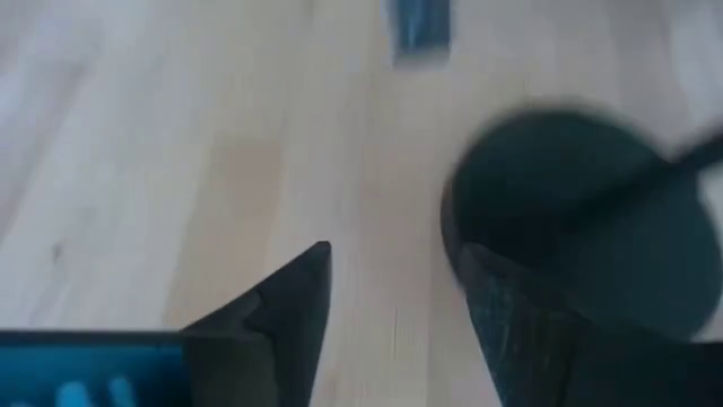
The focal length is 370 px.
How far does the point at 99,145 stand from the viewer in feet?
0.742

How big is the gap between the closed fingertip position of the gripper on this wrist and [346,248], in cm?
10.6

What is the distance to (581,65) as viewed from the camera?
28.1cm

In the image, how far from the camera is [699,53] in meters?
0.294

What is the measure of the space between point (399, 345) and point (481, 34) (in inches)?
9.35

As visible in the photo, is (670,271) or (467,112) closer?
(670,271)

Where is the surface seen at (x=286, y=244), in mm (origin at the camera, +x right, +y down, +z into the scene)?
(-44, 24, 211)

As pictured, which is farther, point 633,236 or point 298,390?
point 633,236

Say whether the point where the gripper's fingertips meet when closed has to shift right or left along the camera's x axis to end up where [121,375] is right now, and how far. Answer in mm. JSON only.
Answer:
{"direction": "left", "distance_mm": 34}

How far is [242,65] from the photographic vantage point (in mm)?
257

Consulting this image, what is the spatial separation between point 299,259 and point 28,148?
0.233 meters

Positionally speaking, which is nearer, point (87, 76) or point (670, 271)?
point (670, 271)

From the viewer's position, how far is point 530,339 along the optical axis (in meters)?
0.069

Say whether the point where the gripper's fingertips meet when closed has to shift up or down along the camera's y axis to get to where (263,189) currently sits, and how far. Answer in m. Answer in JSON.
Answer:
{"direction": "up", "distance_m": 0.027}

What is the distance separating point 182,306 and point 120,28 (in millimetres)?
209

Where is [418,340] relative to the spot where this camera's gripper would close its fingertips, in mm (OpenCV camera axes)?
(19, 55, 87)

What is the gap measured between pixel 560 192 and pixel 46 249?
0.940 ft

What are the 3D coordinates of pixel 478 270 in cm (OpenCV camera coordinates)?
(2.8, 1.7, 9.1)

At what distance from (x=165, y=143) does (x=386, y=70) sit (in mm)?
157

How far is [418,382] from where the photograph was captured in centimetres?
18.8

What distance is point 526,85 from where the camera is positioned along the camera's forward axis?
269mm

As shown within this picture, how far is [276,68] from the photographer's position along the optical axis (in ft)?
0.847

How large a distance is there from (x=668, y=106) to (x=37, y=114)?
1.431ft

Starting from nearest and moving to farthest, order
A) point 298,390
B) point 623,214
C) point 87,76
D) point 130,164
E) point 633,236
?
point 298,390, point 623,214, point 633,236, point 130,164, point 87,76

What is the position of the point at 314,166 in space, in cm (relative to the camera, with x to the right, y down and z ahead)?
(-3.0, -2.3, 23.1)

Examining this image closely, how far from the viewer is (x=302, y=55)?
0.867 ft

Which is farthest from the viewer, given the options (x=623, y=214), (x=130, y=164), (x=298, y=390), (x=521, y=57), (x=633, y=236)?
(x=521, y=57)
